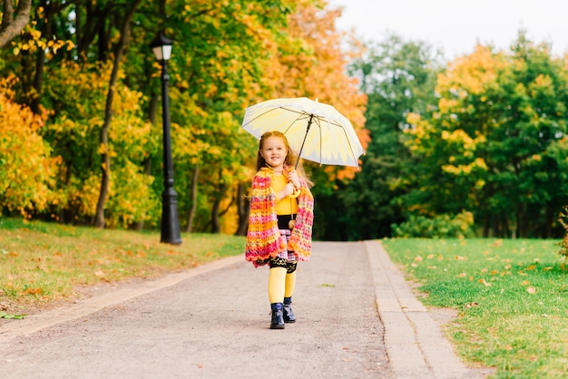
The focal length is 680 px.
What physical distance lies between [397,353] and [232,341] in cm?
135

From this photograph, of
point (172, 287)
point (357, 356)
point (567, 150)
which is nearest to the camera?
point (357, 356)

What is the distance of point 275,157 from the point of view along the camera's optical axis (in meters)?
6.25

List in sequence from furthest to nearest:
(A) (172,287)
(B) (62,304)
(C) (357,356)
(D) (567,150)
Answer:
1. (D) (567,150)
2. (A) (172,287)
3. (B) (62,304)
4. (C) (357,356)

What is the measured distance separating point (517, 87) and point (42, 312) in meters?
25.2

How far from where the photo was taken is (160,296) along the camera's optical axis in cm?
832

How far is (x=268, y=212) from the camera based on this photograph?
6137 mm

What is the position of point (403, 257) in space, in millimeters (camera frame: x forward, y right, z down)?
(14141, 2470, 1399)

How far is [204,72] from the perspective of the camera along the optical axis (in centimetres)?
1789

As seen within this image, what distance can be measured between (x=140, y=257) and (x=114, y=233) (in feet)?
12.4

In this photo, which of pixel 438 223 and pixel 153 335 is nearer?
pixel 153 335

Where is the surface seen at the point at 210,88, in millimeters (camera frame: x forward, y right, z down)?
(18906, -2047, -2800)

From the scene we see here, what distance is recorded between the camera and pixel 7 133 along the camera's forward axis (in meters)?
13.0

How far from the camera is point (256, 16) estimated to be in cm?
1653

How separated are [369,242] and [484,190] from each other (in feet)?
39.8

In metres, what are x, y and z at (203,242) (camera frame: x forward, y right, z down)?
(17.67, -2.08, 1.37)

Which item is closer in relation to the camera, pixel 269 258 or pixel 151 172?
pixel 269 258

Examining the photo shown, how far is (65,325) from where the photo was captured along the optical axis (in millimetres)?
6133

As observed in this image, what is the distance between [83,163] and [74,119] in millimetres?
1508

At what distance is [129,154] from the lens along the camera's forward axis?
62.4 feet

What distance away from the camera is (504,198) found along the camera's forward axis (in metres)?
29.0

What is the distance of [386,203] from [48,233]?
28.9 meters

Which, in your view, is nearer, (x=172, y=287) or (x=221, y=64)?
(x=172, y=287)
